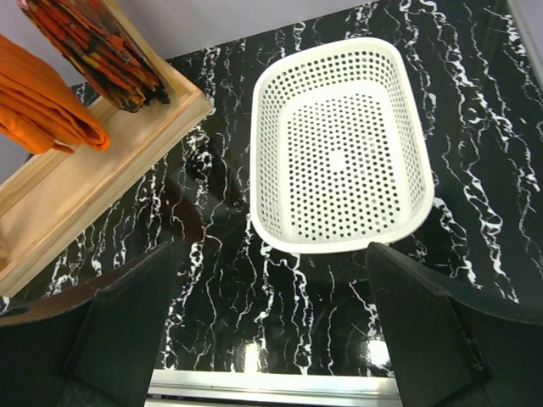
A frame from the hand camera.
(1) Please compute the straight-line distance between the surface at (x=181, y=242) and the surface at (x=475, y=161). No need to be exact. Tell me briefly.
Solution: About 49 centimeters apart.
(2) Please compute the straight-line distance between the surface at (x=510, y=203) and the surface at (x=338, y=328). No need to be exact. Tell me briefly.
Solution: About 29 centimeters apart.
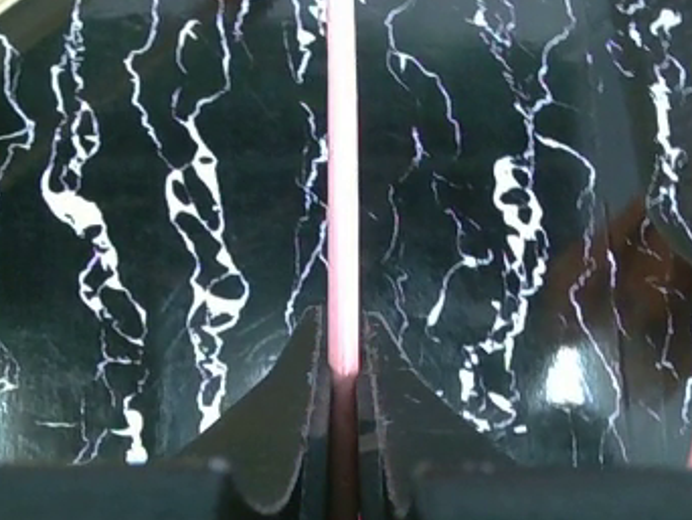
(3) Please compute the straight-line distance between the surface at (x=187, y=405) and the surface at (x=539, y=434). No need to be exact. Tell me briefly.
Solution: About 17 centimeters apart.
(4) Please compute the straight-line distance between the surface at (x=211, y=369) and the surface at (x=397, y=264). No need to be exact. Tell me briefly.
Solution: About 10 centimeters apart.
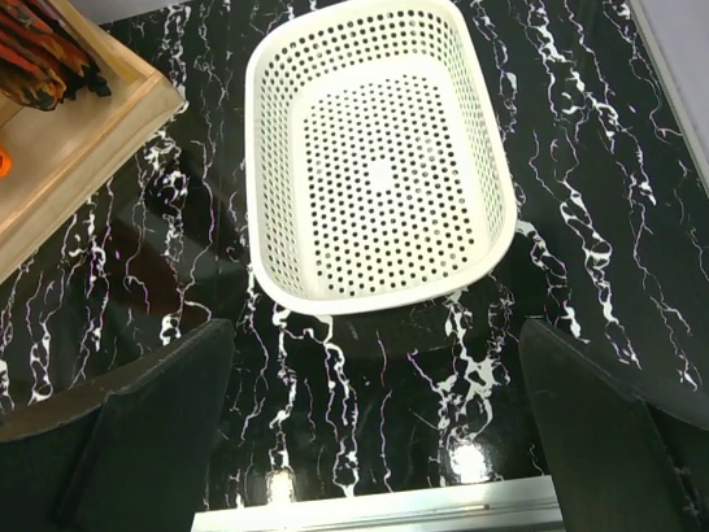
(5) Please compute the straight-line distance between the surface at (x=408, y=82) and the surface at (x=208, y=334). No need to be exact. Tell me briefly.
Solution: About 53 centimeters apart.
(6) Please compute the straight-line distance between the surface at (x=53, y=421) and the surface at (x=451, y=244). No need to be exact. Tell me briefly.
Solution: About 46 centimeters apart.
